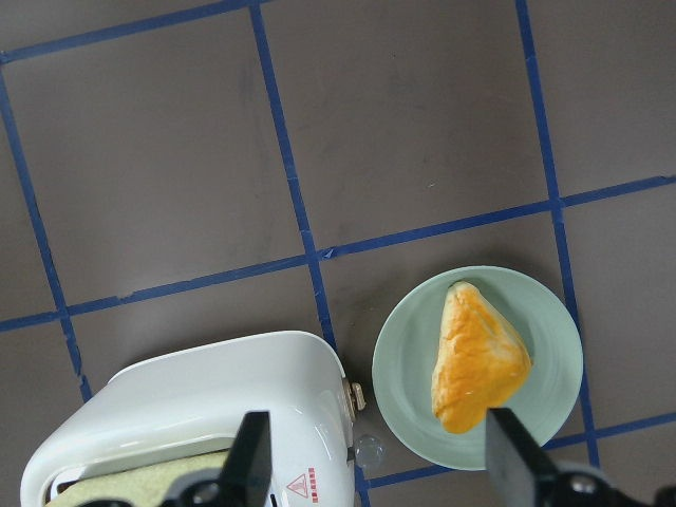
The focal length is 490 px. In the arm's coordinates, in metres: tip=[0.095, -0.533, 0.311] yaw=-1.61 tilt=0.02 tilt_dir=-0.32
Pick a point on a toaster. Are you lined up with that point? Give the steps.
Toaster: pixel (191, 401)
Spot straight below the gripper: (351, 290)
Gap right in the picture ≈ -0.114 m
Gap up in the picture ≈ -0.052 m
Picture right, in the arm's axes = (cos(yaw), sin(yaw)) = (cos(-1.61), sin(-1.61)) = (-0.039, -0.999)
Picture up, in the arm's axes = (-sin(yaw), cos(yaw)) = (0.999, -0.039)
Move = gap right × picture right + gap up × picture up = -0.114 × (-0.039, -0.999) + (-0.052) × (0.999, -0.039) = (-0.048, 0.116) m
Goal = tip + move = (0.095, -0.533) + (-0.048, 0.116) = (0.047, -0.417) m
Length of the move = √((-0.048)² + 0.116²) = 0.126 m
Lined up (within 0.02 m)? 0.126 ≥ 0.02, so no
